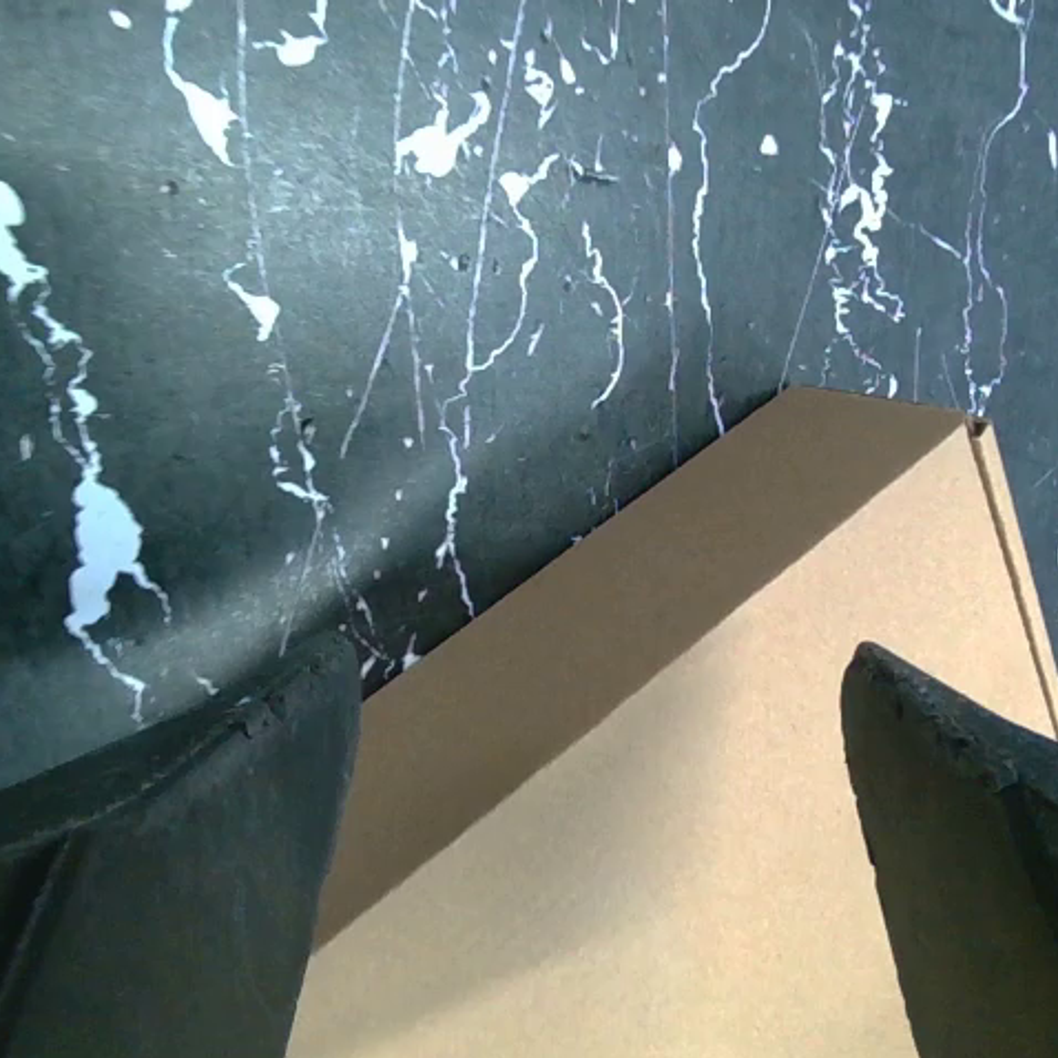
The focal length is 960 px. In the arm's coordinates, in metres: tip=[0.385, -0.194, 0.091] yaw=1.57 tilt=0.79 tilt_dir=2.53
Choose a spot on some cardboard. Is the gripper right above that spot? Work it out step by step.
Cardboard: at (598, 897)
Spot straight below the gripper: (435, 550)
Gap right in the picture ≈ 0.006 m
Gap up in the picture ≈ -0.052 m
Picture right, in the arm's axes = (cos(yaw), sin(yaw)) = (cos(1.57), sin(1.57)) = (0.001, 1.000)
Picture up, in the arm's axes = (-sin(yaw), cos(yaw)) = (-1.000, 0.001)
Move = gap right * picture right + gap up * picture up = 0.006 * (0.001, 1.000) + (-0.052) * (-1.000, 0.001) = (0.052, 0.006) m
New position = tip + move = (0.385, -0.194) + (0.052, 0.006) = (0.437, -0.188) m
Distance to move = sqrt(0.052^2 + 0.006^2) = 0.052 m
Lined up (within 0.02 m)? 0.052 >= 0.02, so no
